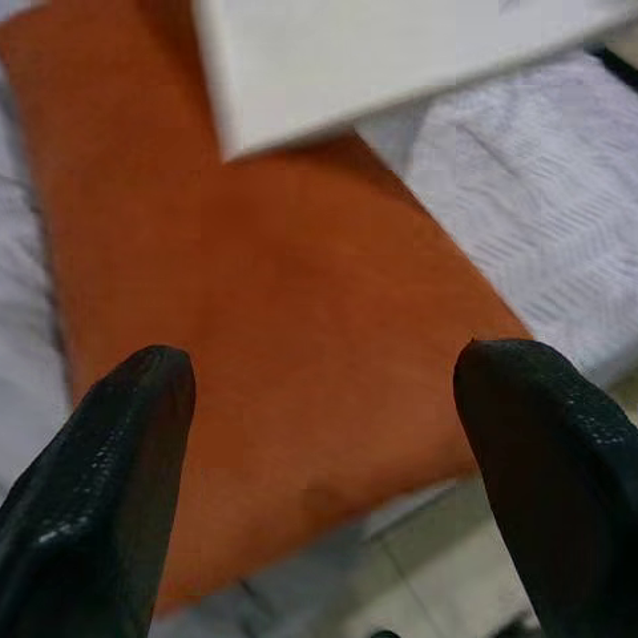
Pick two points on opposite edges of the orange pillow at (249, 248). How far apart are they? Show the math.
True size ~ 17.7 cm
Endpoints: (62, 325), (402, 186)
Size in pixels = sqrt((402 - 62)**2 + (325 - 186)**2) = 367 px
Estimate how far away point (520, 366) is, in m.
0.081
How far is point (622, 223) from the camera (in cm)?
58.7
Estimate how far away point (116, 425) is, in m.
0.069
